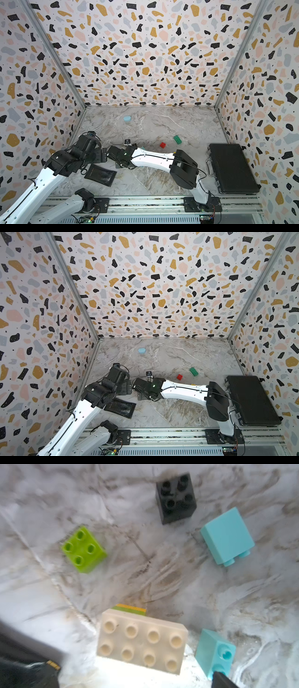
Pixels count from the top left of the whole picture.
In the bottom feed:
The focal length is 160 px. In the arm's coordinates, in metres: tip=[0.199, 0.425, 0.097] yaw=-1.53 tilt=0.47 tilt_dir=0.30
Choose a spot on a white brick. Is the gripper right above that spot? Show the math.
White brick: pixel (140, 643)
Where the gripper would land: (140, 666)
Gap right in the image ≈ 0.000 m
Gap up in the image ≈ 0.016 m
Image right, in the arm's axes = (cos(yaw), sin(yaw)) = (cos(-1.53), sin(-1.53)) = (0.041, -0.999)
Image up, in the arm's axes = (-sin(yaw), cos(yaw)) = (0.999, 0.041)
Move = gap right × image right + gap up × image up = 0.000 × (0.041, -0.999) + 0.016 × (0.999, 0.041) = (0.016, 0.001) m
Target = tip + move = (0.199, 0.425) + (0.016, 0.001) = (0.215, 0.426) m
Distance to move = √(0.016² + 0.001²) = 0.016 m
Lined up (within 0.02 m)? 0.016 < 0.02, so yes
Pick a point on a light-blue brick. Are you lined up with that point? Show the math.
Light-blue brick: pixel (214, 652)
Where the gripper would land: (140, 666)
Gap right in the image ≈ 0.058 m
Gap up in the image ≈ 0.004 m
Image right, in the arm's axes = (cos(yaw), sin(yaw)) = (cos(-1.53), sin(-1.53)) = (0.041, -0.999)
Image up, in the arm's axes = (-sin(yaw), cos(yaw)) = (0.999, 0.041)
Move = gap right × image right + gap up × image up = 0.058 × (0.041, -0.999) + 0.004 × (0.999, 0.041) = (0.006, -0.058) m
Target = tip + move = (0.199, 0.425) + (0.006, -0.058) = (0.205, 0.367) m
Distance to move = √(0.006² + (-0.058)²) = 0.058 m
Lined up (within 0.02 m)? 0.058 ≥ 0.02, so no
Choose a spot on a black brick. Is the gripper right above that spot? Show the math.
Black brick: pixel (176, 498)
Where the gripper would land: (140, 666)
Gap right in the image ≈ 0.028 m
Gap up in the image ≈ 0.131 m
Image right, in the arm's axes = (cos(yaw), sin(yaw)) = (cos(-1.53), sin(-1.53)) = (0.041, -0.999)
Image up, in the arm's axes = (-sin(yaw), cos(yaw)) = (0.999, 0.041)
Move = gap right × image right + gap up × image up = 0.028 × (0.041, -0.999) + 0.131 × (0.999, 0.041) = (0.132, -0.023) m
Target = tip + move = (0.199, 0.425) + (0.132, -0.023) = (0.331, 0.402) m
Distance to move = √(0.132² + (-0.023)²) = 0.134 m
Lined up (within 0.02 m)? 0.134 ≥ 0.02, so no
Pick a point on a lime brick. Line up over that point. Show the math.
Lime brick: pixel (84, 549)
Where the gripper would land: (140, 666)
Gap right in the image ≈ -0.059 m
Gap up in the image ≈ 0.089 m
Image right, in the arm's axes = (cos(yaw), sin(yaw)) = (cos(-1.53), sin(-1.53)) = (0.041, -0.999)
Image up, in the arm's axes = (-sin(yaw), cos(yaw)) = (0.999, 0.041)
Move = gap right × image right + gap up × image up = -0.059 × (0.041, -0.999) + 0.089 × (0.999, 0.041) = (0.086, 0.063) m
Target = tip + move = (0.199, 0.425) + (0.086, 0.063) = (0.285, 0.488) m
Distance to move = √(0.086² + 0.063²) = 0.107 m
Already lined up (within 0.02 m)? 0.107 ≥ 0.02, so no
